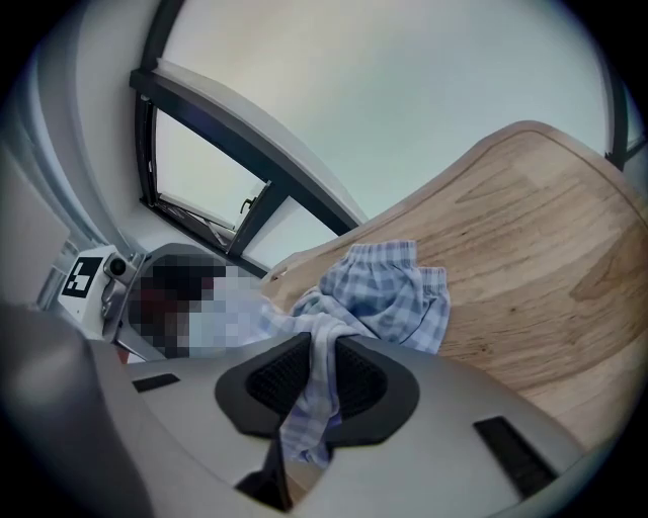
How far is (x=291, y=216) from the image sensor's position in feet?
2.502

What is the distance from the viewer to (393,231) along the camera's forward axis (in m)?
0.210

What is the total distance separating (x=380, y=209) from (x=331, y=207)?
0.786 feet

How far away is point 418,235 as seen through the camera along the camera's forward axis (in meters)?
0.172

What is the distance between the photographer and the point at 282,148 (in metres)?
0.517

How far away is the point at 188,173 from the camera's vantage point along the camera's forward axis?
715 millimetres

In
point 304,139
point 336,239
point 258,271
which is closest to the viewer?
point 336,239

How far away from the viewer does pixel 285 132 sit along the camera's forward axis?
1.542 feet

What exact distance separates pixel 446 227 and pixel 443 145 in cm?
51.5

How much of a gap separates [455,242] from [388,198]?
560 millimetres

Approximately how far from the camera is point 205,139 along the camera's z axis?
16.70 inches

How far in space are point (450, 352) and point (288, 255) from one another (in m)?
1.039

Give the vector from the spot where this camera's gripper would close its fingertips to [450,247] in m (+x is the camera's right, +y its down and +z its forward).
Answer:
(0.142, -0.062, 0.026)

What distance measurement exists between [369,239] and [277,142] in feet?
1.790

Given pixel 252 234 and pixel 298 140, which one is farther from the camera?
pixel 252 234

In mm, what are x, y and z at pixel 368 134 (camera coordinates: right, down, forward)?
(161, -417, 432)

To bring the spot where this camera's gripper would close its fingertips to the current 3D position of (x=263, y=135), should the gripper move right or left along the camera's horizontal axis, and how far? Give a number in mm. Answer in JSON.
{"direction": "left", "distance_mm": 209}

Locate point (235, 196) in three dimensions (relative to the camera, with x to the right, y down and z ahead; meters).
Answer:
(-0.557, -0.383, 0.887)

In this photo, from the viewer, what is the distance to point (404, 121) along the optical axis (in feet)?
1.207

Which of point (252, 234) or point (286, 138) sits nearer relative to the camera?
point (286, 138)

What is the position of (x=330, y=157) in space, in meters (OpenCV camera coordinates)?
(0.036, -0.377, 0.527)

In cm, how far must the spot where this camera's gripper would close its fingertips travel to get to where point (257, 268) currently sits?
129.0

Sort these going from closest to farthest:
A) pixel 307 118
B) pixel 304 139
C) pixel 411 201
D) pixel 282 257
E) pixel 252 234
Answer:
pixel 411 201, pixel 307 118, pixel 304 139, pixel 252 234, pixel 282 257

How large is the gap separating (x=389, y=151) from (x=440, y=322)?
573mm

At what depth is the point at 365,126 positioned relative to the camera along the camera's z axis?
1.362 feet

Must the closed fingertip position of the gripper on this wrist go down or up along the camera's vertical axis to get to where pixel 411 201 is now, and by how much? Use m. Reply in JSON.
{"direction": "up", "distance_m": 0.136}

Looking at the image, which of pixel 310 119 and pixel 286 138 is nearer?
pixel 310 119
